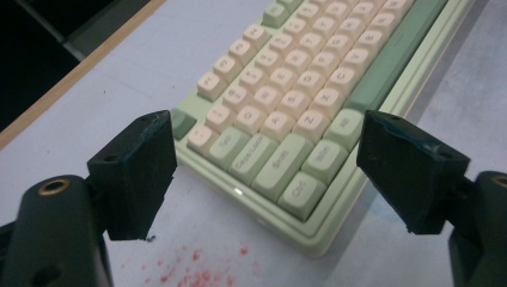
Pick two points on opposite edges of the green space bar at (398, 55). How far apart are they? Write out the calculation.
Physical span ~ 1.7 cm
Edge pixels: (384, 45), (407, 61)
Apparent span = sqrt((407 - 384)**2 + (61 - 45)**2) = 28 px
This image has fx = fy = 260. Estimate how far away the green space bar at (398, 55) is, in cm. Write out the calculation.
Depth = focal length * physical span / apparent span = 260 * 1.7 / 28 = 15.8 cm
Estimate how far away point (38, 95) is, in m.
1.355
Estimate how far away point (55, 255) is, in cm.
5.1
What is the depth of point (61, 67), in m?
1.365
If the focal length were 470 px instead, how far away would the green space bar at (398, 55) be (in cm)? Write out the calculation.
Depth = focal length * physical span / apparent span = 470 * 1.7 / 28 = 28.5 cm
